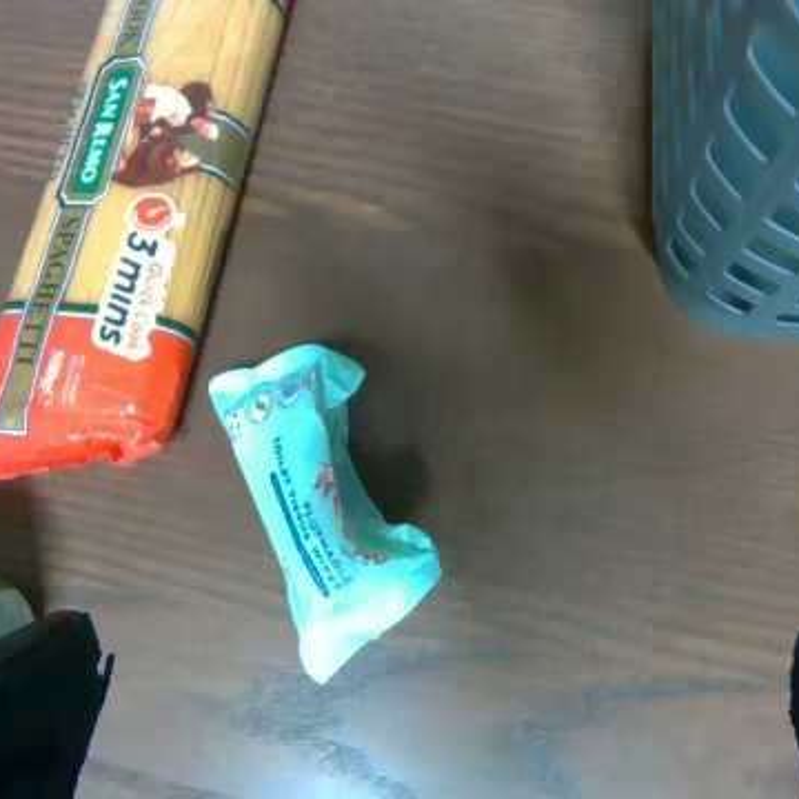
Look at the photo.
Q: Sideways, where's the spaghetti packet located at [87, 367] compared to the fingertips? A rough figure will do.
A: 15 centimeters to the left
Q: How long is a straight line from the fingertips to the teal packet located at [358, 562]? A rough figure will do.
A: approximately 16 centimeters
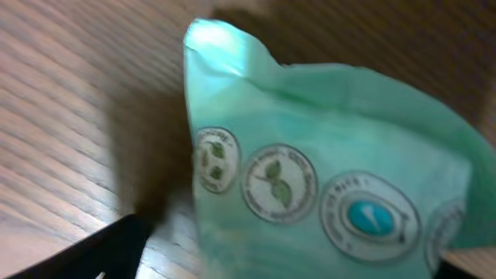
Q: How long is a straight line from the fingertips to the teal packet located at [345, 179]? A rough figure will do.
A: approximately 6 centimeters
